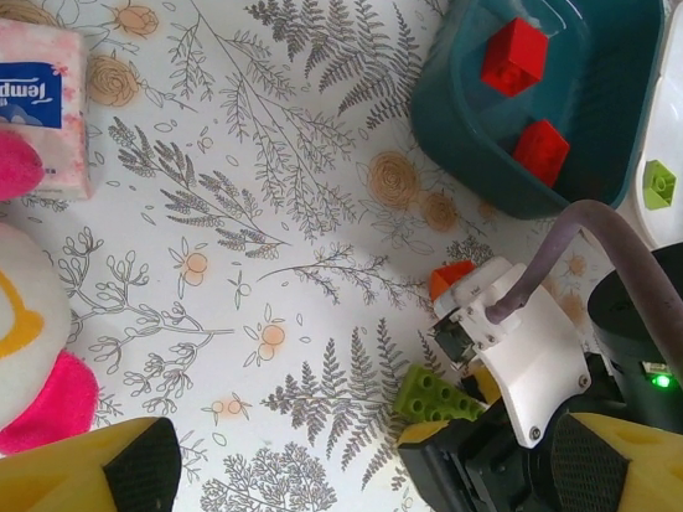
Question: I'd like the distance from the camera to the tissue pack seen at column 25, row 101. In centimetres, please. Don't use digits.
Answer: twenty-one centimetres

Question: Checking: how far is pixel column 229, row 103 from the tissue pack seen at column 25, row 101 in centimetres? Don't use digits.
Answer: ten centimetres

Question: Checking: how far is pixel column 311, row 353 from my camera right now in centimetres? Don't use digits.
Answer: twenty-eight centimetres

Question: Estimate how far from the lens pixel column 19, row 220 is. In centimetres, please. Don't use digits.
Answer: twenty-three centimetres

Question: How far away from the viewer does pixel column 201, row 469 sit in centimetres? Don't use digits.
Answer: twenty-five centimetres

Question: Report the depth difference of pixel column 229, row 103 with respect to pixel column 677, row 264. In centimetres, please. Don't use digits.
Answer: thirteen centimetres

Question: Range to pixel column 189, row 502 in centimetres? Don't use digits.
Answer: twenty-four centimetres

